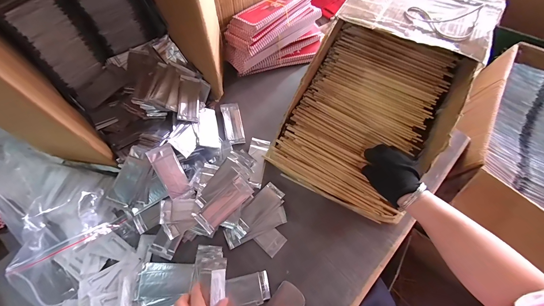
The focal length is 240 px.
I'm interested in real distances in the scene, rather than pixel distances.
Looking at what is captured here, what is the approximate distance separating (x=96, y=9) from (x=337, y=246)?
29.02 inches

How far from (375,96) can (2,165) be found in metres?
0.77

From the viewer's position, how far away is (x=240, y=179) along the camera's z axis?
0.52 meters

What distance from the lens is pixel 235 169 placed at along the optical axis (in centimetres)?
52.0

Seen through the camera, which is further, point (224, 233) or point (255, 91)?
point (255, 91)

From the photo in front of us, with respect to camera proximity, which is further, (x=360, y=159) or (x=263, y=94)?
(x=263, y=94)

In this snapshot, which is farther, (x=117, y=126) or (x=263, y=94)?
(x=263, y=94)

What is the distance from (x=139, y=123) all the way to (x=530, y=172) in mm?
983

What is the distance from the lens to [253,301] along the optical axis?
0.45 metres

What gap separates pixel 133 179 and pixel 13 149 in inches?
9.63

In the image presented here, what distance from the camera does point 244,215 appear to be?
511 mm

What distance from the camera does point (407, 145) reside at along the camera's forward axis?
0.53 metres

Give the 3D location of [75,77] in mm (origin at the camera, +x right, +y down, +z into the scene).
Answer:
(-474, -182, 577)

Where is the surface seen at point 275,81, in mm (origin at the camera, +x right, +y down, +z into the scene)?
(9, -201, 675)

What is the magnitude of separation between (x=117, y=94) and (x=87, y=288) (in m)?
0.43

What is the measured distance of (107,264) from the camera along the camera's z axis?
0.47 meters

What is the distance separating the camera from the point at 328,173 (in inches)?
19.92

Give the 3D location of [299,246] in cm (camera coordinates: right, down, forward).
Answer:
(5.7, 19.2, 49.1)

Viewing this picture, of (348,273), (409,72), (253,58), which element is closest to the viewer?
(348,273)

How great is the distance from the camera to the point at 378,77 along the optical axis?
1.821ft

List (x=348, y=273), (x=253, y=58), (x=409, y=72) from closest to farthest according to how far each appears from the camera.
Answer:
(x=348, y=273), (x=409, y=72), (x=253, y=58)

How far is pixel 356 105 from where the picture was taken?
0.55 meters

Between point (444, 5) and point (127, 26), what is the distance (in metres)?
0.72
